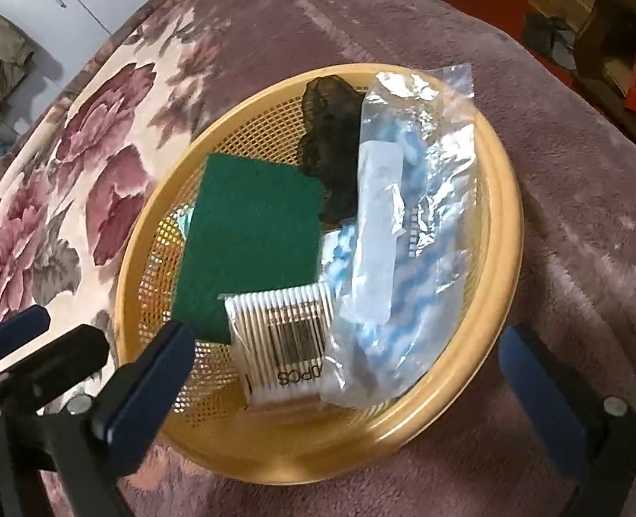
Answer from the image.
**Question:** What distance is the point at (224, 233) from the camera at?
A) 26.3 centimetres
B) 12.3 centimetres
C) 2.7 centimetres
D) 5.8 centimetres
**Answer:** A

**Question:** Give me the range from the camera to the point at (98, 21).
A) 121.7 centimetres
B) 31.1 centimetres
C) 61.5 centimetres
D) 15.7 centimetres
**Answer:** A

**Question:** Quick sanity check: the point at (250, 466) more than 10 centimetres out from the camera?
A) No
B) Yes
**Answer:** B

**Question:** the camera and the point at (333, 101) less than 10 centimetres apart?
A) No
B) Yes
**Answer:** A

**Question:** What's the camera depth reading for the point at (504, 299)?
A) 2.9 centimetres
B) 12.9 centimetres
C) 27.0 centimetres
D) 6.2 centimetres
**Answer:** B

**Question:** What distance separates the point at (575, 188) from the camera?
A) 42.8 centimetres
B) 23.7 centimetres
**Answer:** B

